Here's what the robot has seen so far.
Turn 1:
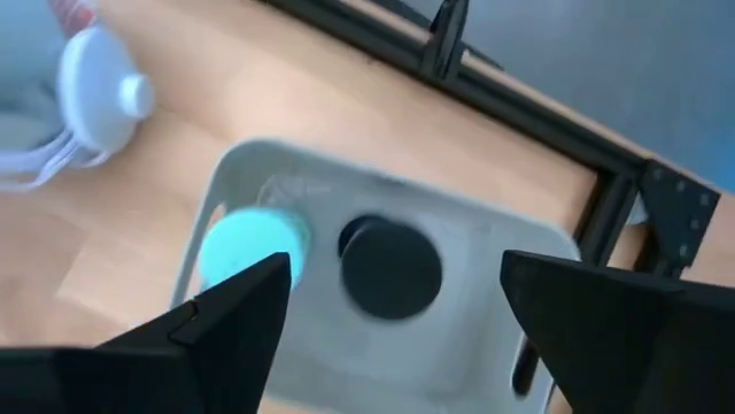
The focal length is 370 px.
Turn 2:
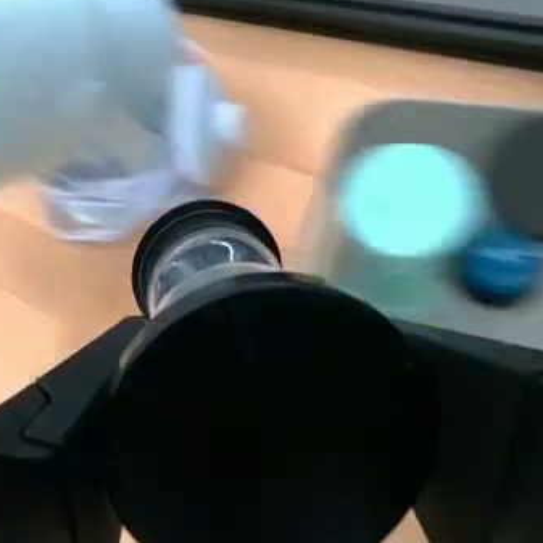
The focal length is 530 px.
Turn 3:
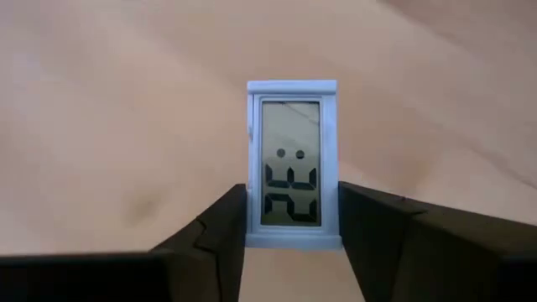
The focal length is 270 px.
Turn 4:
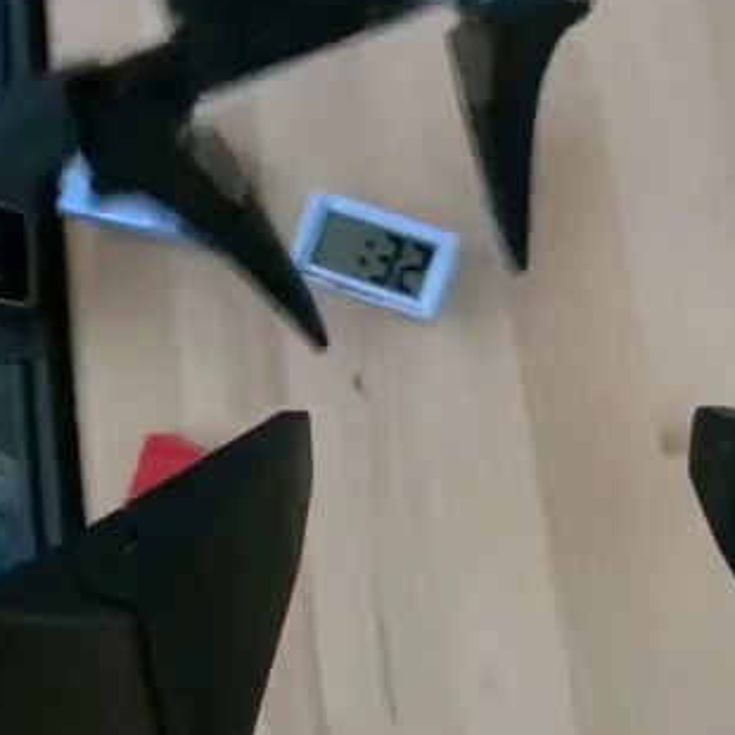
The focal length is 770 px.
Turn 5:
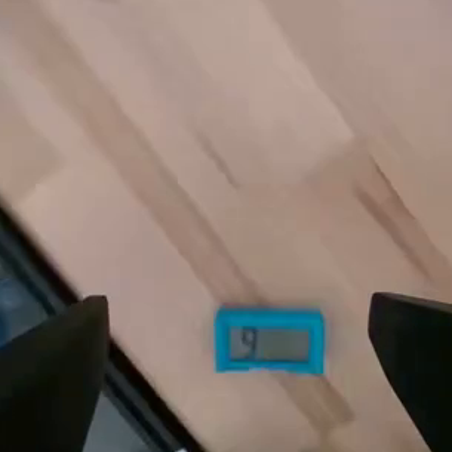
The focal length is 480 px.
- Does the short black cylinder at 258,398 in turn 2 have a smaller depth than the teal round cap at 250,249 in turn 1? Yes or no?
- Yes
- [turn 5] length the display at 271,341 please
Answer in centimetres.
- 6.3 cm
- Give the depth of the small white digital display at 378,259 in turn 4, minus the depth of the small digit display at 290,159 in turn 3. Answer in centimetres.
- 20.0 cm
